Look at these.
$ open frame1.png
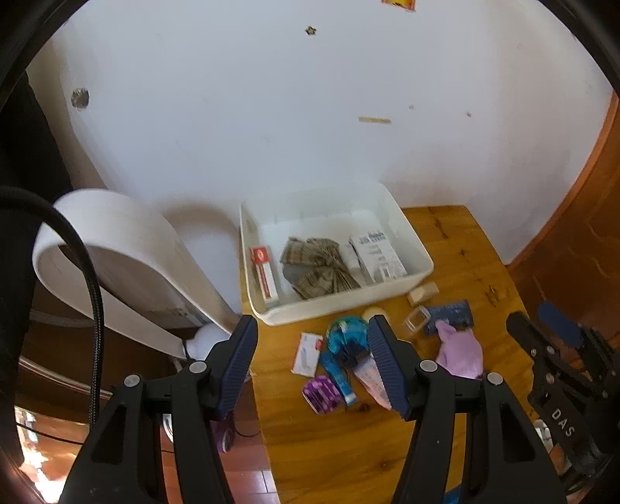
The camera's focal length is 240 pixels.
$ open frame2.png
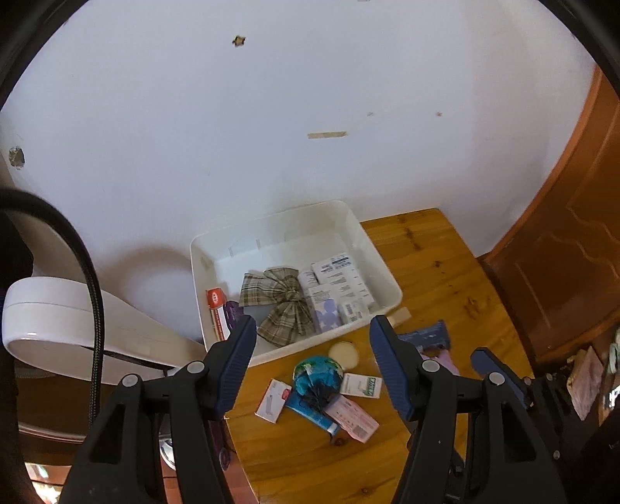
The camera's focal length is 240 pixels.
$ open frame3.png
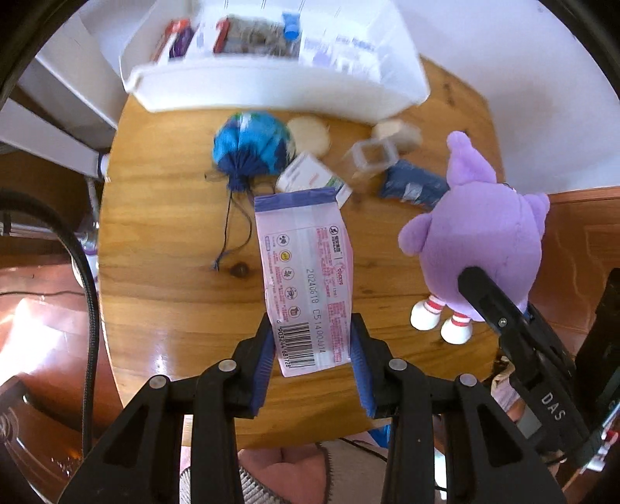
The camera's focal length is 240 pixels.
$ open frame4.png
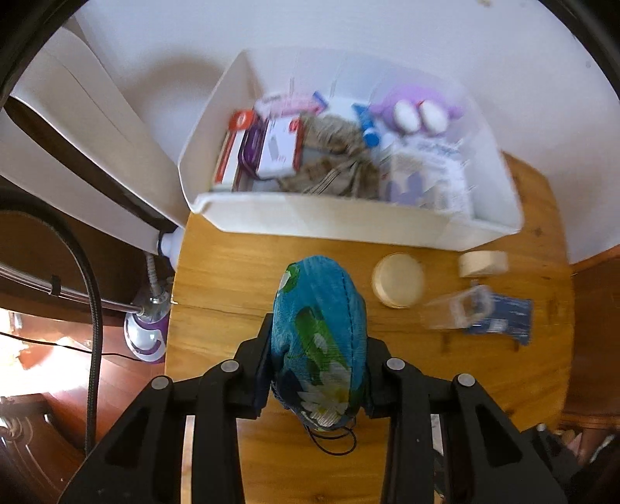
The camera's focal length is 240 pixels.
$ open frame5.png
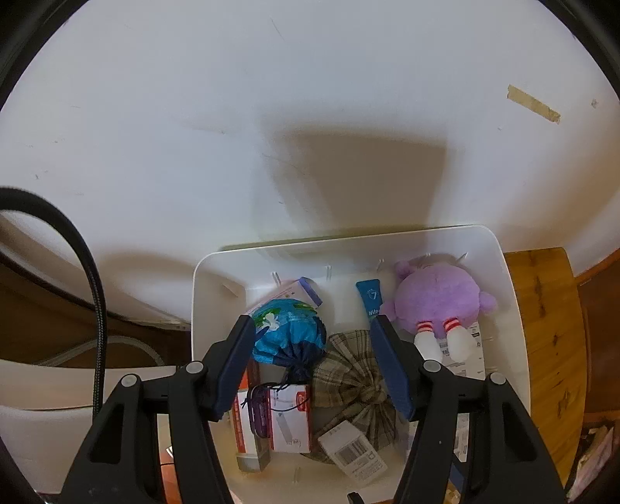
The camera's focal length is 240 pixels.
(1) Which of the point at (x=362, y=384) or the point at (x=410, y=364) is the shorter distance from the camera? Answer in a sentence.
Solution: The point at (x=362, y=384) and the point at (x=410, y=364) differ in depth, and the closer of them is the point at (x=410, y=364).
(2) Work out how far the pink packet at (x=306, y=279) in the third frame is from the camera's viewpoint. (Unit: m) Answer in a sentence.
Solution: The camera is separated from the pink packet at (x=306, y=279) in the third frame by 0.106 metres.
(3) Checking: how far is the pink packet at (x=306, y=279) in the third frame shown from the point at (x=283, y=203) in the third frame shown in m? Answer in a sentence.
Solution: The pink packet at (x=306, y=279) in the third frame shown and the point at (x=283, y=203) in the third frame shown are 0.036 metres apart.
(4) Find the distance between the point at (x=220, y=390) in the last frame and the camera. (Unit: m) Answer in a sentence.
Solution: The distance from the camera to the point at (x=220, y=390) in the last frame is 0.068 metres.
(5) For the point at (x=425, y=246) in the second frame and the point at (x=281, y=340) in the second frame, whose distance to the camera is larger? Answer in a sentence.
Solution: Of the point at (x=425, y=246) in the second frame and the point at (x=281, y=340) in the second frame, the more distant from the viewpoint is the point at (x=425, y=246) in the second frame.
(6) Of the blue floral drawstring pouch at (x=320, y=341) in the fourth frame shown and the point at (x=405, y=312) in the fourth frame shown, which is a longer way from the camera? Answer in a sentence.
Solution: Of the blue floral drawstring pouch at (x=320, y=341) in the fourth frame shown and the point at (x=405, y=312) in the fourth frame shown, the more distant from the viewpoint is the point at (x=405, y=312) in the fourth frame shown.
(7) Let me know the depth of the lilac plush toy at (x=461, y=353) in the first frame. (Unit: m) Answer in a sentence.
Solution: The lilac plush toy at (x=461, y=353) in the first frame appears at a camera distance of 0.335 metres.
